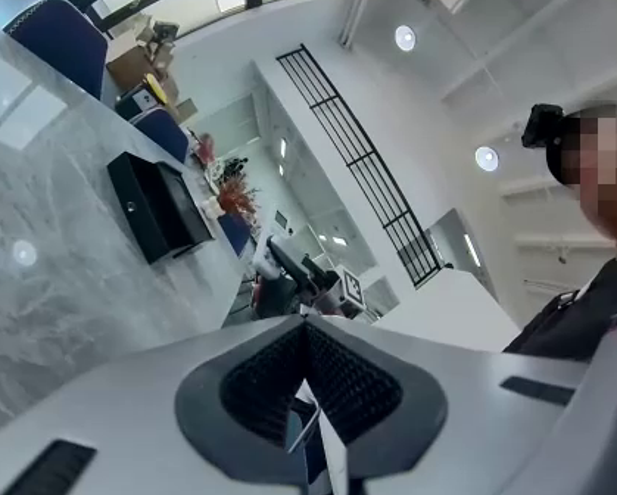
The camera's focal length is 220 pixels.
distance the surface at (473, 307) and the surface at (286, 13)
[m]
5.98 meters
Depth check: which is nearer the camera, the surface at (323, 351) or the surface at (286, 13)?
the surface at (323, 351)
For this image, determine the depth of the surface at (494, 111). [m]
3.35 meters
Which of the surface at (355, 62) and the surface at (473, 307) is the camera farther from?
the surface at (355, 62)
